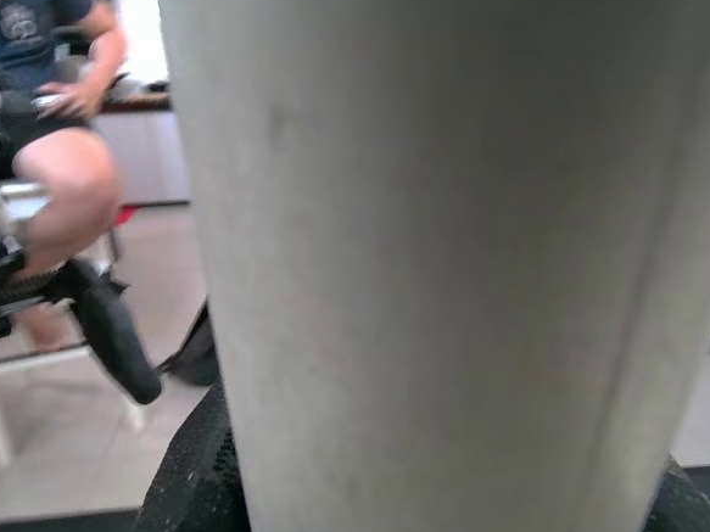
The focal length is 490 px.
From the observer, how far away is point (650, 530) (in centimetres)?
6.4

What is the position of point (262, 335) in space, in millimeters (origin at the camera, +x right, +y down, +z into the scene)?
(-10, 8, 56)

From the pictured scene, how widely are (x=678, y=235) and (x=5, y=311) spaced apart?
243mm

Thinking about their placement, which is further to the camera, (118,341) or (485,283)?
(118,341)

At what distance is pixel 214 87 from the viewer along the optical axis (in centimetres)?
4.9

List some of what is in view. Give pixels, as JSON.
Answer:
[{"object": "seated person", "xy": [52, 127]}]

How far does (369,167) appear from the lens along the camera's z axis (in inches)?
1.78

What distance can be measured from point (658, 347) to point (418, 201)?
31 mm

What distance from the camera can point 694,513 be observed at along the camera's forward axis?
0.210ft

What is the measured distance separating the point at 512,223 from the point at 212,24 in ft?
0.109

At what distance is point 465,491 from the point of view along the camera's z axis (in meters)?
0.056

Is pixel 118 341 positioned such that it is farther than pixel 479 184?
Yes

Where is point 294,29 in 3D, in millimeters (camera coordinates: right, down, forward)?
(-5, -20, 43)

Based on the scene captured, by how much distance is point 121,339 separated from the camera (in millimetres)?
226

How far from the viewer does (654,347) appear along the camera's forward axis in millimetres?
53

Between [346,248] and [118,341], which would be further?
[118,341]

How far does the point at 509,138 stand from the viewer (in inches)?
1.68

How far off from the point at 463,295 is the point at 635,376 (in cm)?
2.2
